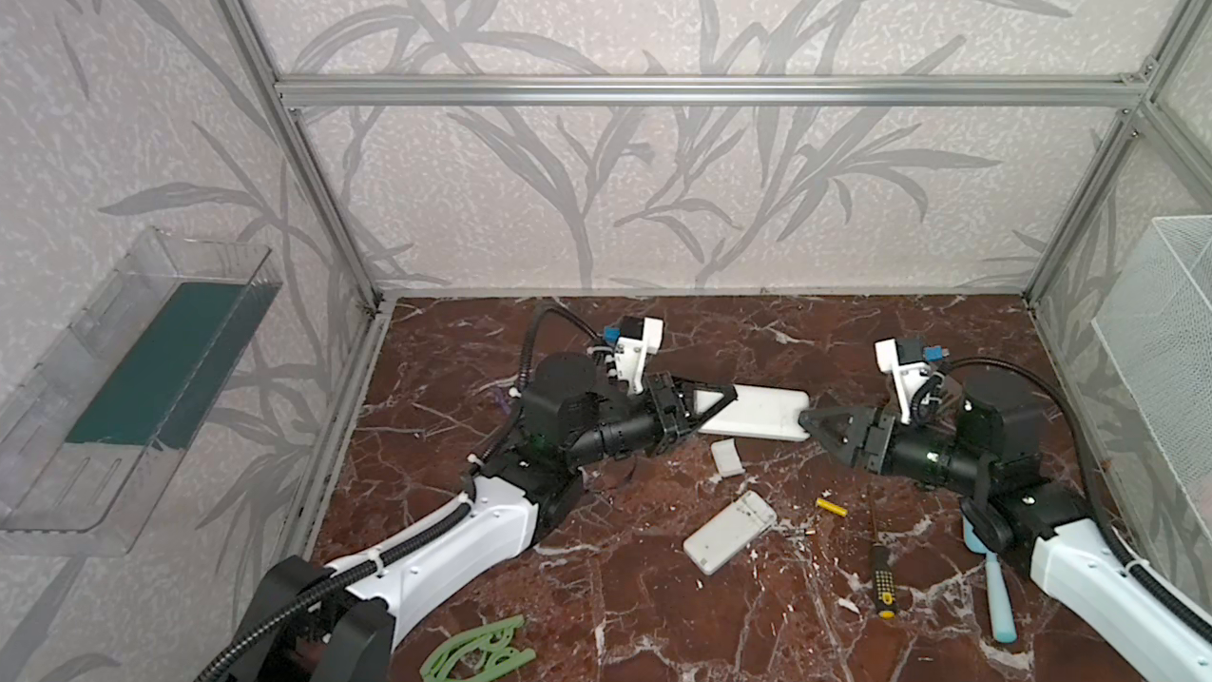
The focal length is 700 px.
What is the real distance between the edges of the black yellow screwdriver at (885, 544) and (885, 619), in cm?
10.5
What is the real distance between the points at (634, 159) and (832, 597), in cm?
69.7
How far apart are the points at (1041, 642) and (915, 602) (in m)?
0.154
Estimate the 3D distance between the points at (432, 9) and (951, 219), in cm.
85.9
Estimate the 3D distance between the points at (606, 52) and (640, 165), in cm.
18.7
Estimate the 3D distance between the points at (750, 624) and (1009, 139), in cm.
80.9
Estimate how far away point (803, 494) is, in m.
1.001
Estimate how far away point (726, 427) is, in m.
0.748
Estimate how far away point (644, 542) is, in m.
0.949
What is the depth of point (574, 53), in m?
0.955
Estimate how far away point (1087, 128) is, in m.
1.046
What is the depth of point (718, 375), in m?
1.144
